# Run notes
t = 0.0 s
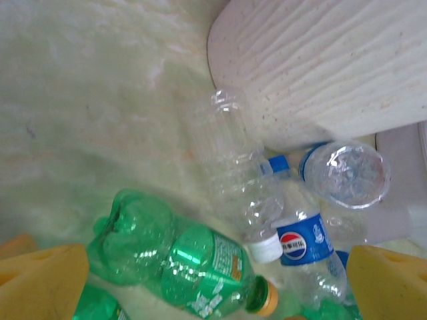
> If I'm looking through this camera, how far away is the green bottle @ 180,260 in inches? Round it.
7
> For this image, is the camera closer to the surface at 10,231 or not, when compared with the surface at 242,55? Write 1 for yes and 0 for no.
1
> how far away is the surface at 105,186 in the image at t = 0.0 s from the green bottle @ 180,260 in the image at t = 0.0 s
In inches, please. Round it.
3
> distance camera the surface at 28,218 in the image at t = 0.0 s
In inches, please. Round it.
7
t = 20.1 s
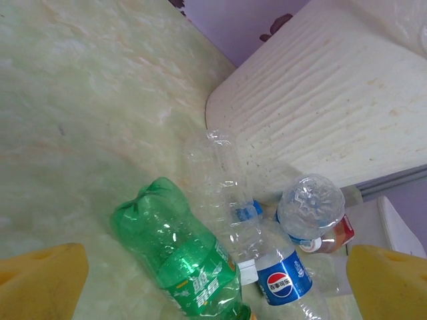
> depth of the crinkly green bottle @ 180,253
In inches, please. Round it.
8
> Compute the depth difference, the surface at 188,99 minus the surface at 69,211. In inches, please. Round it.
7
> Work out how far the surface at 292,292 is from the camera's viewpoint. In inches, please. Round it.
11
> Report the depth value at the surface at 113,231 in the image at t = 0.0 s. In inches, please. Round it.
6
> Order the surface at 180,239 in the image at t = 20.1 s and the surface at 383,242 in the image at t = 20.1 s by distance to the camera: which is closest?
surface at 180,239 in the image at t = 20.1 s
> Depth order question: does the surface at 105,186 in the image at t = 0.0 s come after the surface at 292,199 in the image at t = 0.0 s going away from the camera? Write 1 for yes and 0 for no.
0
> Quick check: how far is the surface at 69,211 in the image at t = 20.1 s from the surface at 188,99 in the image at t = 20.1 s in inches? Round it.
9
